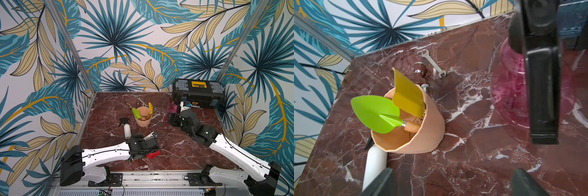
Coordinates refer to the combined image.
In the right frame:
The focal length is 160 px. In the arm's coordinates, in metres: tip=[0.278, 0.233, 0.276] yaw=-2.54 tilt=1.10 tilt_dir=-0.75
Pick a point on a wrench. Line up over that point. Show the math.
Wrench: pixel (434, 64)
Where the gripper would land: (507, 193)
Error right in the picture: about -0.170 m
Error up in the picture: about 0.334 m
Picture right, in the arm's axes = (cos(yaw), sin(yaw)) = (cos(-2.54), sin(-2.54)) = (-0.824, -0.566)
Picture up, in the arm's axes = (-sin(yaw), cos(yaw)) = (0.566, -0.824)
Move = error right * picture right + error up * picture up = -0.170 * (-0.824, -0.566) + 0.334 * (0.566, -0.824) = (0.329, -0.179) m
New position = tip + move = (0.278, 0.233) + (0.329, -0.179) = (0.607, 0.054) m
Distance to move = sqrt(0.329^2 + (-0.179)^2) = 0.375 m
Lined up before moving (within 0.02 m)? 0.375 >= 0.02, so no
